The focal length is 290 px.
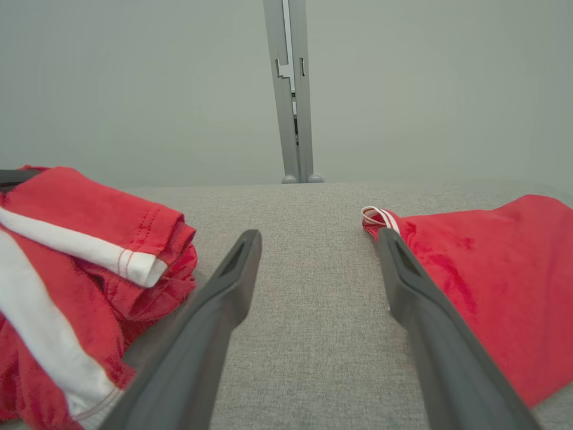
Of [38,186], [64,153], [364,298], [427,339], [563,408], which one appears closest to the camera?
[427,339]

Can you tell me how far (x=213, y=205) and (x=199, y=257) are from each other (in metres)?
0.110

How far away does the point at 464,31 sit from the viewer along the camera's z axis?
0.521 m

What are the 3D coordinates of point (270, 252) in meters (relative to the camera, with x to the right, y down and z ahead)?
(-0.014, 0.036, 0.278)

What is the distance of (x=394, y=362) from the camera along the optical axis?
0.179 meters

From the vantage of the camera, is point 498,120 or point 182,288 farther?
point 498,120

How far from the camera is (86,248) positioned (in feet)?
0.547

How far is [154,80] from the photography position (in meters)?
0.651

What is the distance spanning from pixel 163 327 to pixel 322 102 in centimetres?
54.9

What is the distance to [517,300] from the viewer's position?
16.9 centimetres

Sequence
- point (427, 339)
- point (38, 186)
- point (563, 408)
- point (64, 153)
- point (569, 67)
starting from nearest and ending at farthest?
1. point (427, 339)
2. point (563, 408)
3. point (38, 186)
4. point (569, 67)
5. point (64, 153)

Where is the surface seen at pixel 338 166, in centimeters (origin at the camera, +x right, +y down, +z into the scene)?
(12.6, -11.6, 70.3)

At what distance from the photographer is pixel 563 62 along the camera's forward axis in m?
0.518

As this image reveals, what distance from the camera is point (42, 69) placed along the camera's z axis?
66.8 cm

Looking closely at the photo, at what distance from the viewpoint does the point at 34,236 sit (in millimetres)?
166

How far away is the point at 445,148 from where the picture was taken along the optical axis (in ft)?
2.110

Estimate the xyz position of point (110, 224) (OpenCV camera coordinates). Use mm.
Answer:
(-103, 6, 180)

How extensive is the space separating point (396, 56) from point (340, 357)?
58.2 cm

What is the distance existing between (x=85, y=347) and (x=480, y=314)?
21.4 centimetres

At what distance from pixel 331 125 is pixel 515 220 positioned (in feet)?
1.557

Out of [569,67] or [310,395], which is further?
[569,67]

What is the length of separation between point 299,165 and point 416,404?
60.2 centimetres

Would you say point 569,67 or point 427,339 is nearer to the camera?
point 427,339
